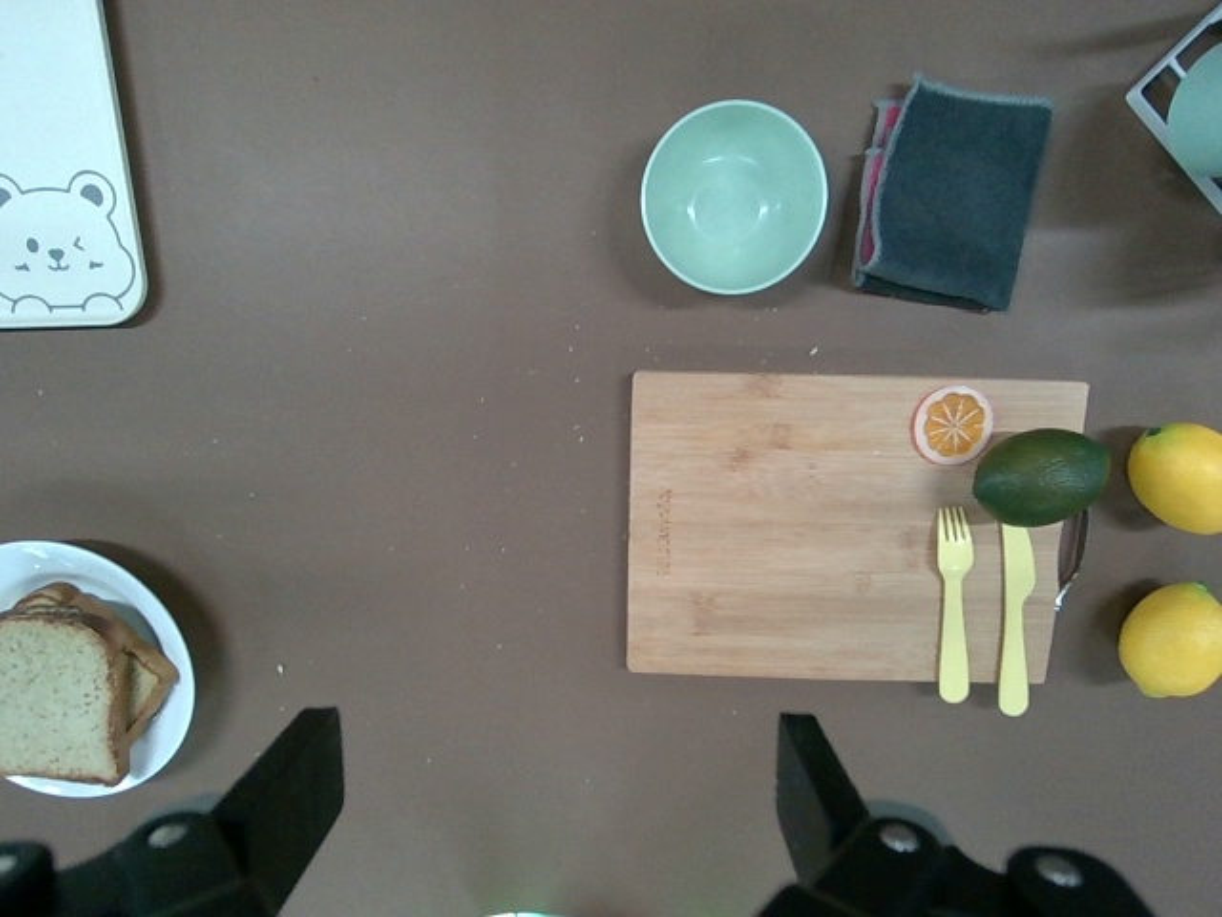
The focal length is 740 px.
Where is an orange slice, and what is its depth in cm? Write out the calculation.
Location: (951, 425)
Edge pixels: (913, 425), (991, 425)
Size in the image = 991 - 913 = 78 px
Actual size ≈ 5.6 cm
Depth = focal length × actual size / size in the image = 740 × 5.6 / 78 = 53.1 cm
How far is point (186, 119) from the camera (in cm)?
53.5
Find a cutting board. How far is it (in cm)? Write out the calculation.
Location: (783, 495)
Edge pixels: (853, 679), (860, 378)
Size in the image = √((860 - 853)² + (679 - 378)²) = 301 px
Actual size ≈ 23.7 cm
Depth = focal length × actual size / size in the image = 740 × 23.7 / 301 = 58.3 cm
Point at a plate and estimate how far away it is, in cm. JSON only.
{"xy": [31, 564], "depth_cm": 58.1}
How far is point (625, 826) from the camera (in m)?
0.63
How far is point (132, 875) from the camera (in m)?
0.10
